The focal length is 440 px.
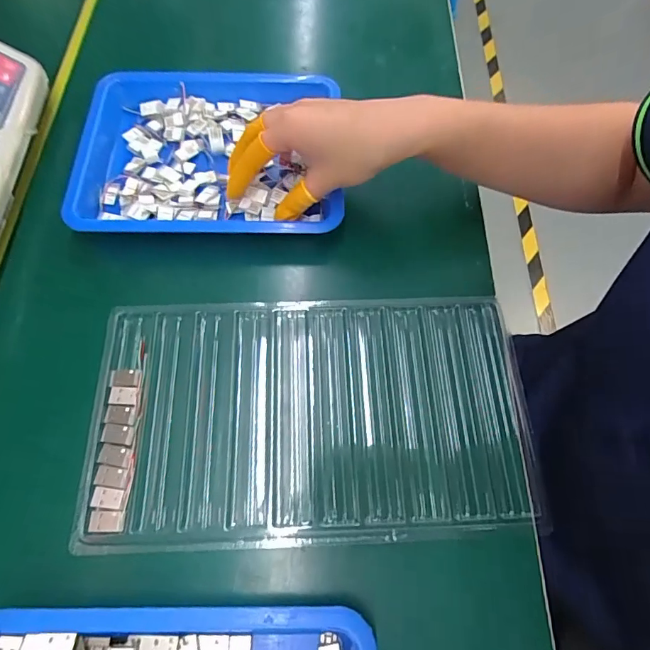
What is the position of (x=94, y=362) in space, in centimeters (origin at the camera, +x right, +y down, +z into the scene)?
(-17.4, 2.9, 33.1)

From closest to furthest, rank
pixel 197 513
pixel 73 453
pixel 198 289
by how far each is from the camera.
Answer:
pixel 197 513 → pixel 73 453 → pixel 198 289

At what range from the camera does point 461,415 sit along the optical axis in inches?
12.23

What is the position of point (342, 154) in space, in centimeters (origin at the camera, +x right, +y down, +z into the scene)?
(1.2, -11.8, 30.3)

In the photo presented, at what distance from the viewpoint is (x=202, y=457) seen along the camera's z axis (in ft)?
0.951

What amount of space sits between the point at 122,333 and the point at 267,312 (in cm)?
10.6

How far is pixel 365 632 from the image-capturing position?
232 millimetres

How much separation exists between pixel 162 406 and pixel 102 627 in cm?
12.4

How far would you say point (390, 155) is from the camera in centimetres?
30.0

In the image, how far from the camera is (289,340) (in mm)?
322

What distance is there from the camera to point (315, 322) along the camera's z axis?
0.326 m

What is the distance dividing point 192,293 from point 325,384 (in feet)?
0.448

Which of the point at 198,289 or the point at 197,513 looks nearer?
the point at 197,513

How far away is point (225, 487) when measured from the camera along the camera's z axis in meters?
0.281

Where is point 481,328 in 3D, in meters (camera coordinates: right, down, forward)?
(0.117, 0.002, 0.329)

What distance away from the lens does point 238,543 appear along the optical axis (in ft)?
0.883

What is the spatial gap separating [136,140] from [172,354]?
0.685 feet

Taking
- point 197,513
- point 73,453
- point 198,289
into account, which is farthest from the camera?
point 198,289

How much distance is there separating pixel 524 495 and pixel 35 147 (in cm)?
46.5

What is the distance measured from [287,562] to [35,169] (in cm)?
37.0

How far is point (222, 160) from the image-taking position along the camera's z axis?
0.388 meters

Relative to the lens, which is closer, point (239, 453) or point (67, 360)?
point (239, 453)

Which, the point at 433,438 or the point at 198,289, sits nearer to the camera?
the point at 433,438
